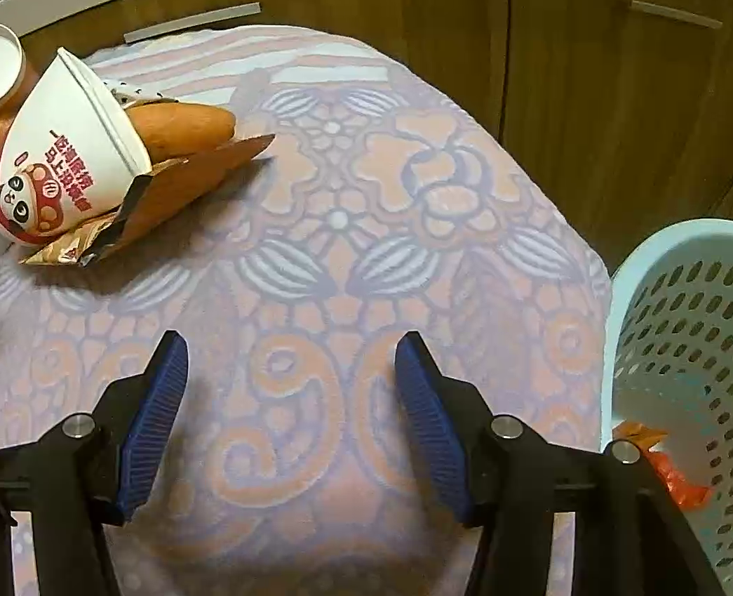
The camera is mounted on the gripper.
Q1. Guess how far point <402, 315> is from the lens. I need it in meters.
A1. 0.147

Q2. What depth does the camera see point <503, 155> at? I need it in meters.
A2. 0.194

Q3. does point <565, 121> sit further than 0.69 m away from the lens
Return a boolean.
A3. false

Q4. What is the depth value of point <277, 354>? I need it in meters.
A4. 0.140

